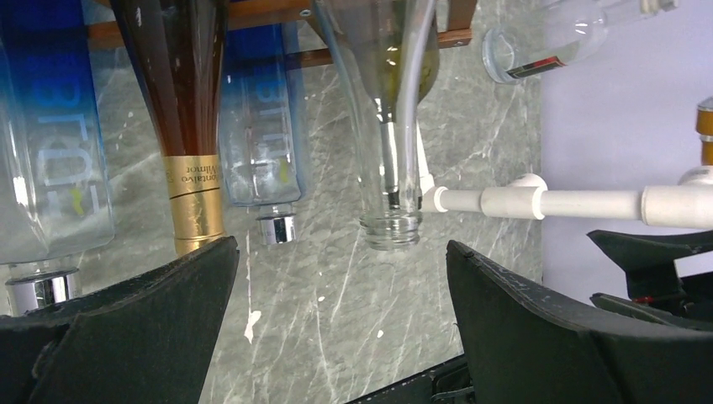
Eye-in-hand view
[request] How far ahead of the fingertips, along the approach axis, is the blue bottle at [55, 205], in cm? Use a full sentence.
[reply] For the fingertips to be even with the blue bottle at [55, 205], the arm must advance 5.1 cm.
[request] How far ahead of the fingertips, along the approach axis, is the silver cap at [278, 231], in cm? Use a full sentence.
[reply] For the fingertips to be even with the silver cap at [278, 231], the arm must advance 8.8 cm.
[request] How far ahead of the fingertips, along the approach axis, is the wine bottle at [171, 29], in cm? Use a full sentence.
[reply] For the fingertips to be even with the wine bottle at [171, 29], the arm must advance 10.4 cm.
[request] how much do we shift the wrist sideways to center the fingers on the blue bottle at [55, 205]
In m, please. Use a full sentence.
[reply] In the left-right direction, the blue bottle at [55, 205] is displaced from the claw by 0.172 m to the left.
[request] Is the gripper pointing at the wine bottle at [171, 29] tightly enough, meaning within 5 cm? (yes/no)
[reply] no
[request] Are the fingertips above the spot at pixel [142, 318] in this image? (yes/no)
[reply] Yes.
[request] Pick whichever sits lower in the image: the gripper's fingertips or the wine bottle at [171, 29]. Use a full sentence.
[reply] The gripper's fingertips are lower in the image.
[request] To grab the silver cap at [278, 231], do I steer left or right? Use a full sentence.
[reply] The side of the gripper that the silver cap at [278, 231] is on is the left.
